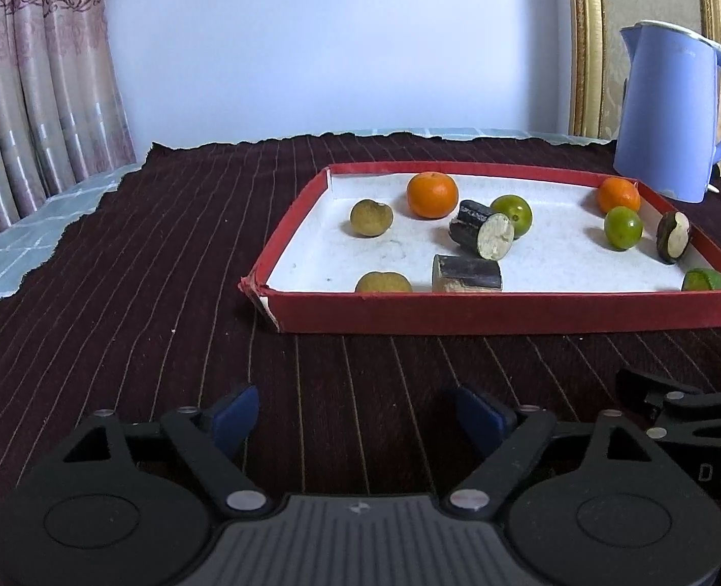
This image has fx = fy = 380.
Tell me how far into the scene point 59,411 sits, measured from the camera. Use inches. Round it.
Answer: Around 6 in.
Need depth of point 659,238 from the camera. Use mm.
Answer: About 227 mm from the camera.
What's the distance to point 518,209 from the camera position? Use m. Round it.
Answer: Maybe 0.25 m.
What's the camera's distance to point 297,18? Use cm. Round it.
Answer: 70 cm from the camera.
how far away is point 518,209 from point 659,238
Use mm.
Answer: Close to 126 mm.
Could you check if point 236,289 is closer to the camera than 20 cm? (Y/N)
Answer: N.
